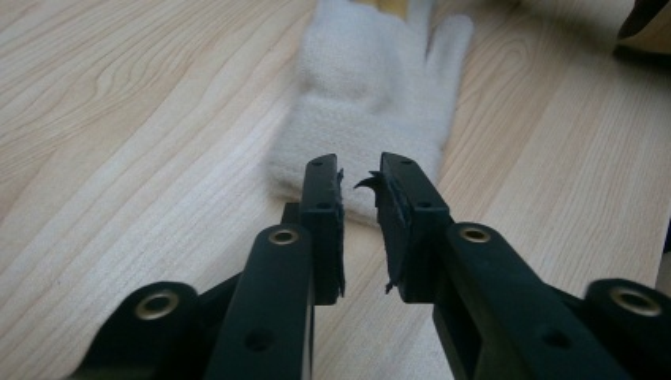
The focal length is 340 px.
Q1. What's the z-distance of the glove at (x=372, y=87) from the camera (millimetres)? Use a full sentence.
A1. The glove at (x=372, y=87) lies at roughly 170 millimetres from the camera.

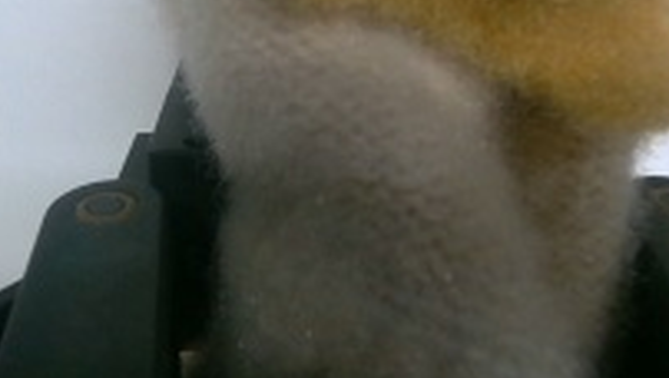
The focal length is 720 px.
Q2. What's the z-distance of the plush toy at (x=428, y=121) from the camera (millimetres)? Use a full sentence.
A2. The plush toy at (x=428, y=121) lies at roughly 63 millimetres from the camera.

